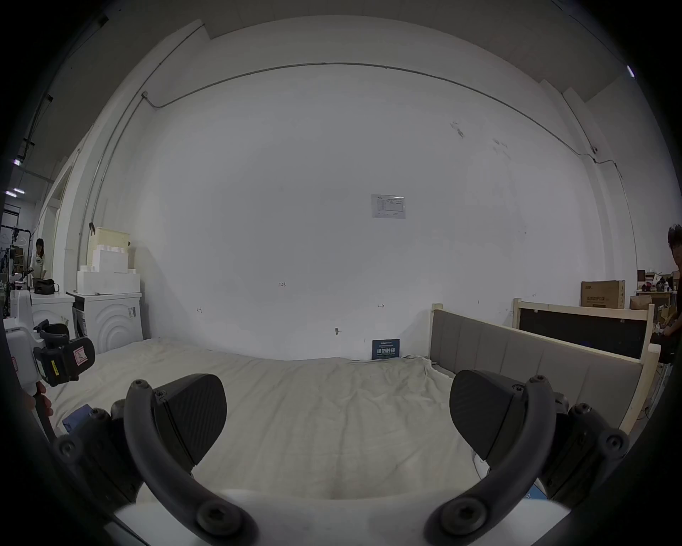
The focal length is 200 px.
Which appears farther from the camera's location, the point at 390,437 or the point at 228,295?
the point at 228,295

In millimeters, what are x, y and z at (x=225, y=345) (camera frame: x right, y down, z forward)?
(-789, 490, 1174)

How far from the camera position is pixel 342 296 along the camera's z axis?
3.960 feet

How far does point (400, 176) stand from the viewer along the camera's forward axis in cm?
124.2

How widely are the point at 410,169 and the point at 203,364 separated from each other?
5.873 ft

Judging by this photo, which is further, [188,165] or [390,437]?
[188,165]

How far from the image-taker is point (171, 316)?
1.178 m

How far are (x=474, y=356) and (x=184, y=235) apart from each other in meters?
1.903

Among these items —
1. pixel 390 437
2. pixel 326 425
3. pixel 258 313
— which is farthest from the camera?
pixel 258 313

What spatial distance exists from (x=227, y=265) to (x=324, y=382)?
0.950 meters

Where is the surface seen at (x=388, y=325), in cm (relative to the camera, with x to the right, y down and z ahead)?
(28.9, 31.8, 120.2)

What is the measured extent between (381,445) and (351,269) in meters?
0.937

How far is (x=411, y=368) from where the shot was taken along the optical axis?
0.933 meters

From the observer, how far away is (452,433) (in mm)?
414

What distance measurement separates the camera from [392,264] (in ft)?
4.000

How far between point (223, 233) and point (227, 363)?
0.836m

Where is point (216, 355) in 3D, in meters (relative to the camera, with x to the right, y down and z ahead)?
(-0.779, 0.511, 1.036)

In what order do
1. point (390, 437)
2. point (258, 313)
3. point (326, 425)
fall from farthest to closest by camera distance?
point (258, 313)
point (326, 425)
point (390, 437)

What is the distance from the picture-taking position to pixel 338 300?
1.205 meters

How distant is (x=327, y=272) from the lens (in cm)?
121.2

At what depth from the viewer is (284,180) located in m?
1.234

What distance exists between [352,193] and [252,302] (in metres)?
0.948
